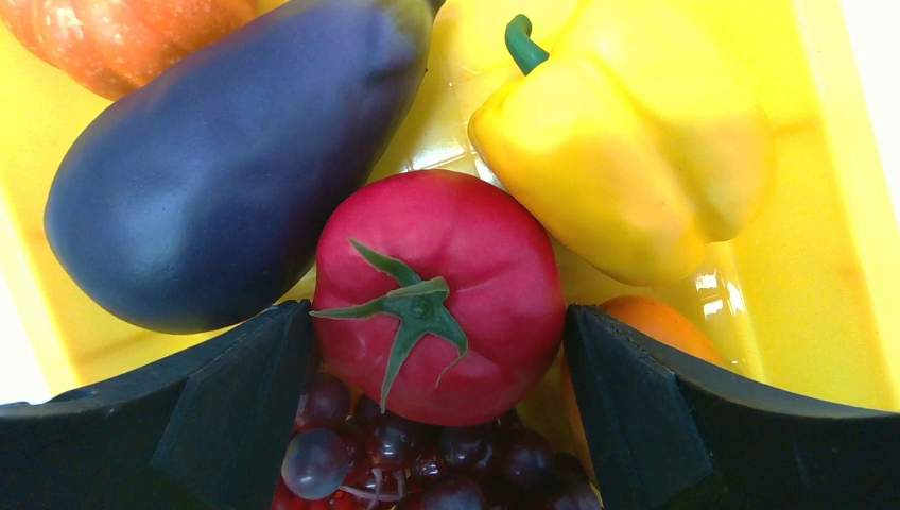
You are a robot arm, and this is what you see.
Q1. If the orange pumpkin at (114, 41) is pushed straight away from the red toy tomato at (464, 241), which way does the orange pumpkin slide in the image, left or right?
A1. left

Q2. A person stands opposite the camera, facing it. Is 'reach right from the purple eggplant' the right advice for getting the yellow pepper at (623, 140)?
A2. no

Q3. In a swap of the yellow pepper at (623, 140) and the orange pumpkin, is the yellow pepper at (623, 140)'s trip across the image toward the right or left?
A3. left

Q4. If the image were cropped to keep only x >= width / 2, would the part of the yellow tray at (789, 296) be cut out?
A4. no

Q5. If the photo is trimmed a little at a time from the top, which of the orange pumpkin or the yellow pepper at (623, 140) gets cut off first?
A5. the orange pumpkin

Q6. Rotating the picture 90 degrees counterclockwise, which would sit farther right, the orange pumpkin or the purple eggplant?
A6. the purple eggplant

